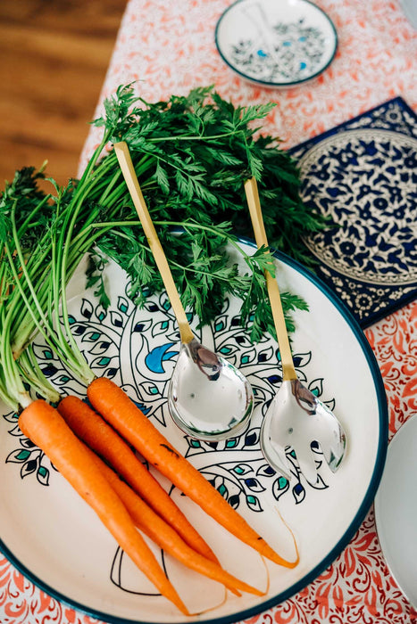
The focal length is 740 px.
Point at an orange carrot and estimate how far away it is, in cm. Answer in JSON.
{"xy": [92, 488], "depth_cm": 52.5}
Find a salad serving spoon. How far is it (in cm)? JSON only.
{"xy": [293, 397], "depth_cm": 56.2}
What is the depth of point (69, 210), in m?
0.583
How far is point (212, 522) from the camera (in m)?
0.541
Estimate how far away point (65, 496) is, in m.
0.542
